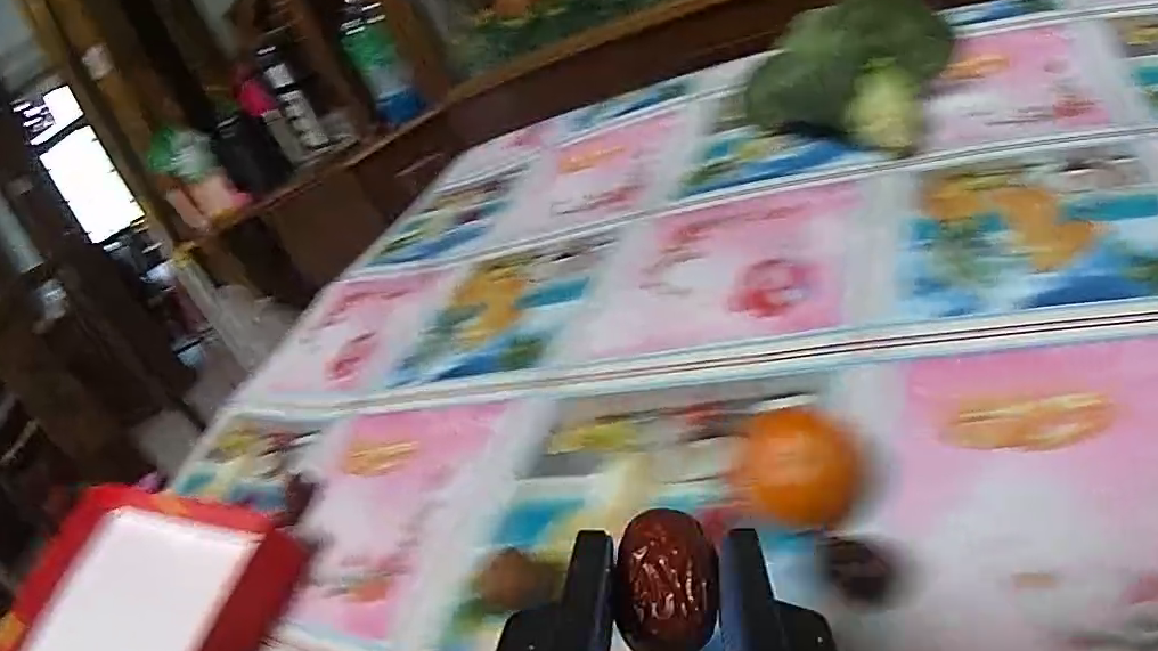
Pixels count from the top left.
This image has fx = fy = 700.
After rotating the image 180 degrees, would the brown fruit at [665, 600] be shown lower than the orange at [797, 471]?
Answer:
No.
Sweeping your eyes across from the right edge, would the orange at [797, 471] be seen after or before the midpoint?
Answer:
Before.
In a camera frame with z pointing forward, is the z-offset from the brown fruit at [665, 600] to the orange at [797, 471] negative or positive?
Answer:
Positive.
